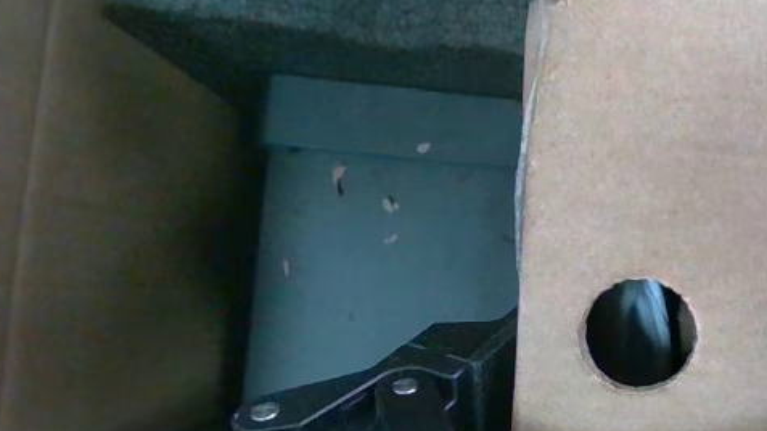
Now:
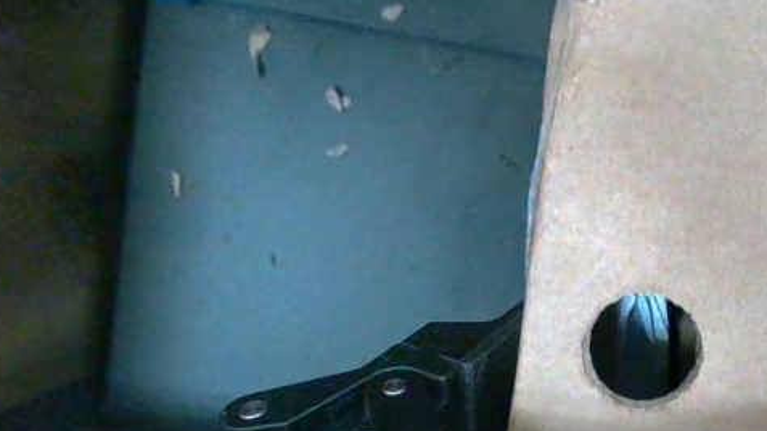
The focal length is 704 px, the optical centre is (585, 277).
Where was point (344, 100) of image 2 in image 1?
[395, 205]
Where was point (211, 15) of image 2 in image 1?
[307, 158]
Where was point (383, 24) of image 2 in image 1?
[418, 155]
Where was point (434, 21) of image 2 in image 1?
[451, 150]
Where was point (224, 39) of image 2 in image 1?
[316, 173]
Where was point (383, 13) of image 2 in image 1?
[418, 148]
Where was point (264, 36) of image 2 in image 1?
[341, 168]
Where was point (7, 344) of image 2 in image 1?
[179, 383]
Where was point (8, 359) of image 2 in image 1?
[180, 393]
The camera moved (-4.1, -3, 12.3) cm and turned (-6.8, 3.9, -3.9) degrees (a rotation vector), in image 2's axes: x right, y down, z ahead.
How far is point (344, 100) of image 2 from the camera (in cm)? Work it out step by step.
Same point in image 1: (395, 205)
Lens distortion: small
Without the rotation = (395, 205) rotated by (6.8, -3.9, 3.9) degrees = (346, 102)
Parallax in x = 346 - 344 = 2 px, too small to triangulate
Estimated depth: about 28.1 cm
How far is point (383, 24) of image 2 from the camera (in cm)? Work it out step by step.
Same point in image 1: (418, 155)
Lens distortion: small
Without the rotation = (418, 155) rotated by (6.8, -3.9, 3.9) degrees = (373, 50)
Parallax in y = 50 - 24 = 26 px
Pixels from centre = 50 - 277 = -227 px
Depth = (focal length * move down - pixels from centre * move ahead) / parallax = (704 * (-3) - (-227) * 12.3) / 26 = (-2112 - (-2792.1)) / 26 = 680.1 / 26 = 26.2 cm
